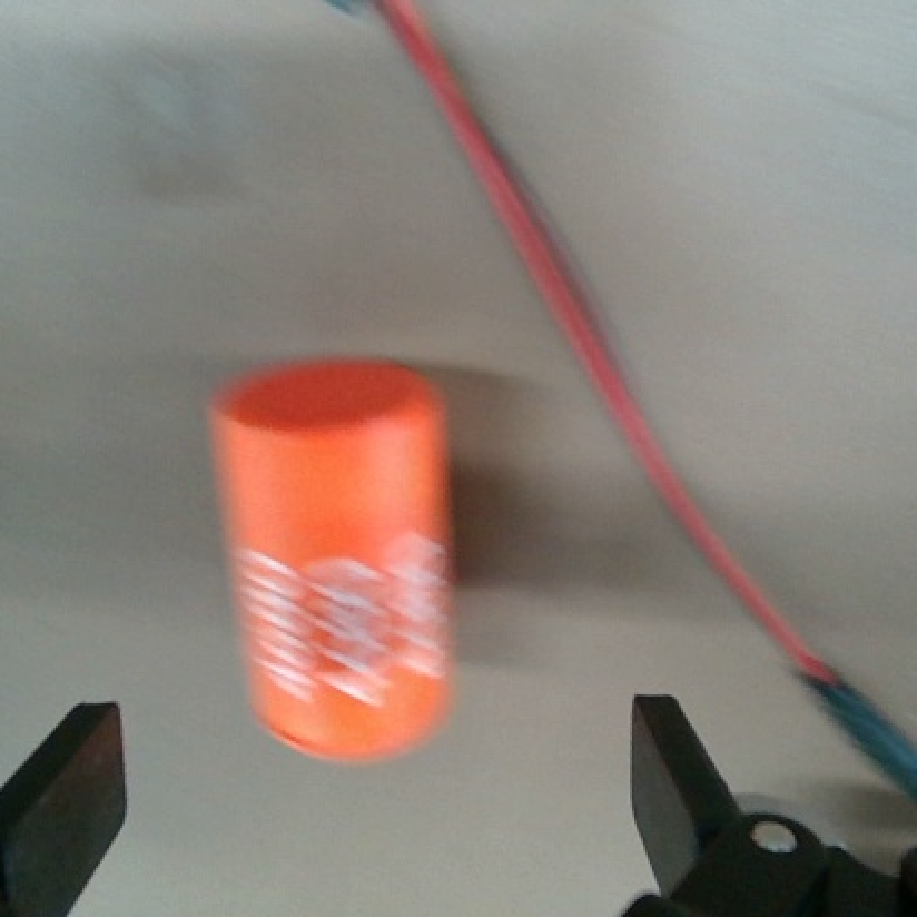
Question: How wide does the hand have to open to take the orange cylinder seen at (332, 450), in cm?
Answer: 5 cm.

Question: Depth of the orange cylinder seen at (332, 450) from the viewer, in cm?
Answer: 17 cm.

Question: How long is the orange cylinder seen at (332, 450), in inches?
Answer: 4 in.

